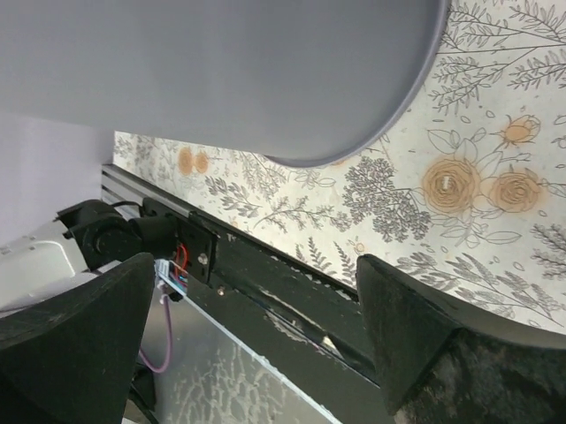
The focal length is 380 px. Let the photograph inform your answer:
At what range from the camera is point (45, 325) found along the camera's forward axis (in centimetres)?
7.6

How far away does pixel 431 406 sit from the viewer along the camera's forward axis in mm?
88

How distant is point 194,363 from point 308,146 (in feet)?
1.258

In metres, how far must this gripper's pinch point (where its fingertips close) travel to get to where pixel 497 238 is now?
0.194

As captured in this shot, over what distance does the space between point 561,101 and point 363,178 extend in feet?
0.464

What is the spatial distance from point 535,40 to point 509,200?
0.099m

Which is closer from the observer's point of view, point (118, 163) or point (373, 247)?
point (373, 247)

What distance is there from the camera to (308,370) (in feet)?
1.268

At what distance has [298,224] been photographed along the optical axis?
15.35 inches

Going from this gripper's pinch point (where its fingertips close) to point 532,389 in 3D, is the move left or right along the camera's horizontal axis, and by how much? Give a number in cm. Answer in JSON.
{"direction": "right", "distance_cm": 4.8}

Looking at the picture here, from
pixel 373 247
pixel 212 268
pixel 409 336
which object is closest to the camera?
pixel 409 336

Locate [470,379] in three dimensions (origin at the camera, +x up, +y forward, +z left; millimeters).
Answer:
(-31, 72, -34)

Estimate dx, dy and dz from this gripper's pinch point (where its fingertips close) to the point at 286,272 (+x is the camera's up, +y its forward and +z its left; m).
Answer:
(-0.044, 0.256, -0.014)

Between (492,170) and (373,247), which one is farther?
(373,247)

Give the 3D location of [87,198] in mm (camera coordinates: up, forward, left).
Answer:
(28, 750, 399)

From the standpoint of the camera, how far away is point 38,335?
7.0 cm

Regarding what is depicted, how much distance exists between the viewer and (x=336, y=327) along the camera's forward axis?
1.187 feet

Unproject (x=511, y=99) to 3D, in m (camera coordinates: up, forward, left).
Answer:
(0.073, 0.256, -0.147)

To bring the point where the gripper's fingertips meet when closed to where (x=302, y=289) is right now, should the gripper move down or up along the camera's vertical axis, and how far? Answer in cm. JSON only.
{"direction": "down", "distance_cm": 5.9}

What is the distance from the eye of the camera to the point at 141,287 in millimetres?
131

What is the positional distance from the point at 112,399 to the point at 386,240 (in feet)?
0.847

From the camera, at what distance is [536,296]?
0.826 feet

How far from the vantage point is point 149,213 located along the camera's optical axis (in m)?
0.595

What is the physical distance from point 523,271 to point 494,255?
0.019 m

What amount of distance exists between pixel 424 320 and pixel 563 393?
0.120 feet

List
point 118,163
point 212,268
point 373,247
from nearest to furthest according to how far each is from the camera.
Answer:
point 373,247 → point 212,268 → point 118,163

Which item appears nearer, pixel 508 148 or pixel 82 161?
pixel 508 148
